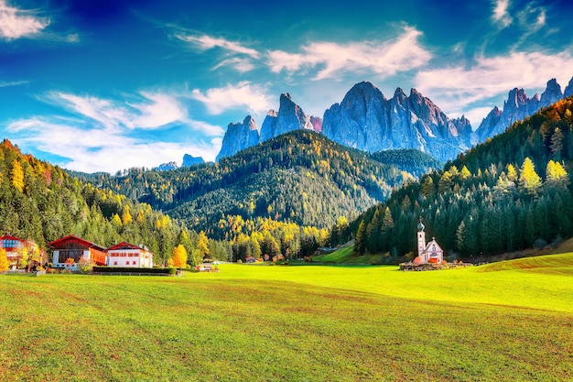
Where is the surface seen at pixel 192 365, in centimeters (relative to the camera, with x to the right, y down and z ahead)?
(-446, 830, 2028)

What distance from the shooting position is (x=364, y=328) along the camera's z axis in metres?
28.0

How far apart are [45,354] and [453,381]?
18888mm

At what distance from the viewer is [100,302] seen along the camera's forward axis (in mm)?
33781

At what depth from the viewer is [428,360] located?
850 inches

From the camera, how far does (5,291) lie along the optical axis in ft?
114

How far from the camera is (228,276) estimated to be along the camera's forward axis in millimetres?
74875

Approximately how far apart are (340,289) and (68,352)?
33.6 m

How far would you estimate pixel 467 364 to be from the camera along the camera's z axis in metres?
21.0

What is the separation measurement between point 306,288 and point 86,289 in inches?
930

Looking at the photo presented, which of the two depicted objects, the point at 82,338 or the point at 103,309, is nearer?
the point at 82,338

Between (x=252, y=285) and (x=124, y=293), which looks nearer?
(x=124, y=293)

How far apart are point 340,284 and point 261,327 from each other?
31645 mm

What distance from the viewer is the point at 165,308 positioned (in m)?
33.8

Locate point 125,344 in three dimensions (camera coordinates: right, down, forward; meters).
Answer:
(-8.47, 8.10, 22.50)

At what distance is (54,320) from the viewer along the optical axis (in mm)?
26297

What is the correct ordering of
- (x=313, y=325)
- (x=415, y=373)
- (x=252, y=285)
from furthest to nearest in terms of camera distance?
(x=252, y=285) → (x=313, y=325) → (x=415, y=373)

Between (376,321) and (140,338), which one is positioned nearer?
(140,338)

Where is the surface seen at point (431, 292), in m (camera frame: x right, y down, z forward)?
(17.30, 12.11, 50.91)

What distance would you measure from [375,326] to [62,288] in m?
29.5

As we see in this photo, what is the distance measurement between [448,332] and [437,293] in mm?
24884

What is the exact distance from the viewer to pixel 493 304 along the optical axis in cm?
3919

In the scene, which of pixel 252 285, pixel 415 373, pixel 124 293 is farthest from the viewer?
pixel 252 285
